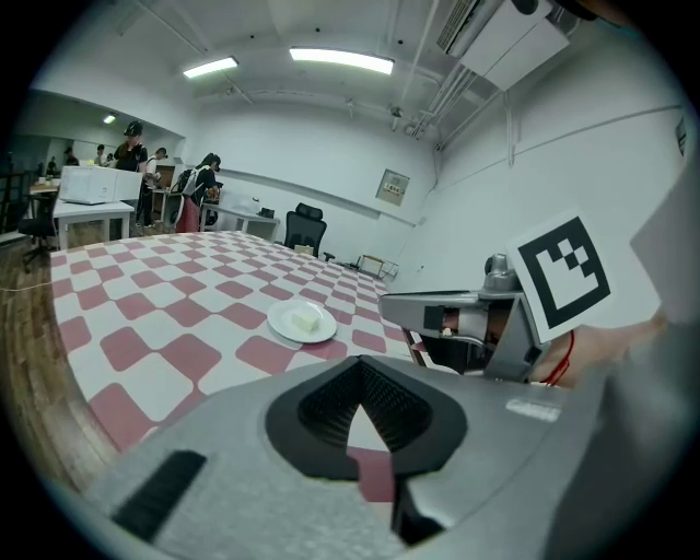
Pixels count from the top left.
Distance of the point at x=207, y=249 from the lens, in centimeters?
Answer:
That's 50.3 cm.
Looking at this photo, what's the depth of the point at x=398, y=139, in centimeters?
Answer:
Maybe 240.9 cm.
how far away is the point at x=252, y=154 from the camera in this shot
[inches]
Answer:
That's 97.6 in.
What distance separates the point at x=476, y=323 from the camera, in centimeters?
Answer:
Maybe 10.4 cm.
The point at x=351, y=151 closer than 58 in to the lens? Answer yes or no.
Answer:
no
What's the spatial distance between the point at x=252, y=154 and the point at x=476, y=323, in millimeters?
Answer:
It's about 3992 mm.
